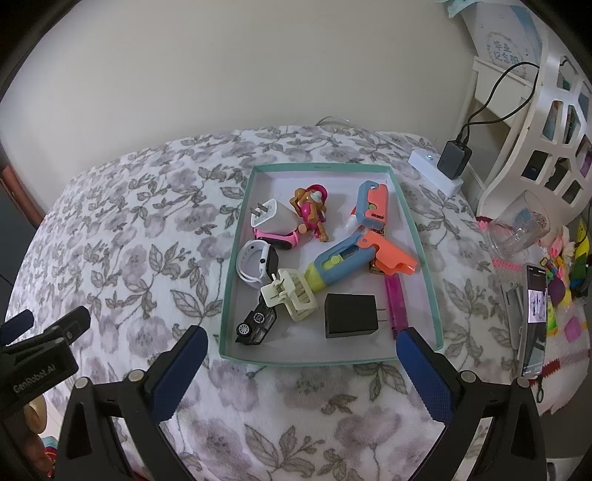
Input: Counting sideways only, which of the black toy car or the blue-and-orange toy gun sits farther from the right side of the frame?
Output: The black toy car.
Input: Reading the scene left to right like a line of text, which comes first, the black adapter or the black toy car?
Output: The black toy car.
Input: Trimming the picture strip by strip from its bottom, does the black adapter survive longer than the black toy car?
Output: Yes.
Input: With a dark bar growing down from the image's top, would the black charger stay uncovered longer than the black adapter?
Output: Yes.
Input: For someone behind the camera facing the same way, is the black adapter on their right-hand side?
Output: Yes.
